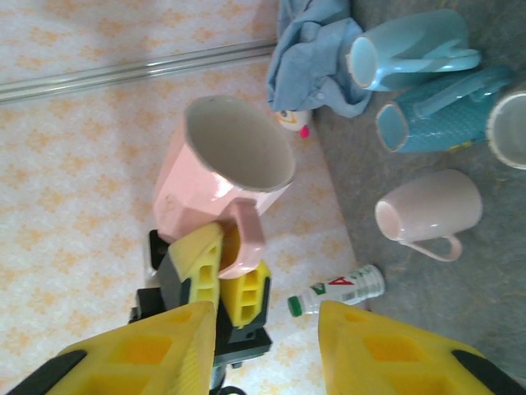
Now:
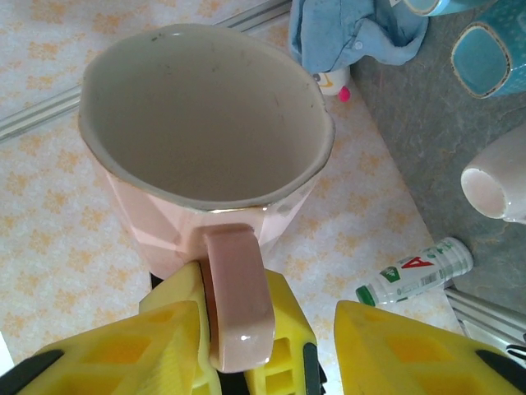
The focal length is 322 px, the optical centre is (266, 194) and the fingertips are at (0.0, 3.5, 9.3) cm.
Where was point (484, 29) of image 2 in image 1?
[395, 107]
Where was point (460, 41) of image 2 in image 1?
[382, 111]
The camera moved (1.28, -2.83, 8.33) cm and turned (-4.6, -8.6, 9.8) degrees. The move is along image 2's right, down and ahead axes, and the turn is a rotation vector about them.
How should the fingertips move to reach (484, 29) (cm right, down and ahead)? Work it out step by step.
Same point in image 1: (395, 107)
Lens distortion: small
Without the rotation = (395, 107) rotated by (4.6, 8.6, -9.8) degrees = (438, 43)
Parallax in x = 438 - 484 = -46 px
Pixels from centre = 438 - 266 = 172 px
Depth = (focal length · move right - pixels from centre · move ahead) / parallax = (322 · 1.28 - 172 · 8.33) / (-46) = (412.16 - 1432.76) / (-46) = -1020.6 / (-46) = 22.2 cm
Right of the camera ≈ 15.2 cm
Down from the camera ≈ -11.5 cm
Offset = (right, down, depth) - fingertips = (15.2, -11.5, 22.2) - (0.0, 3.5, 9.3) = (15.2, -15.0, 12.9) cm
If I closed now, would that point be between the fingertips? no
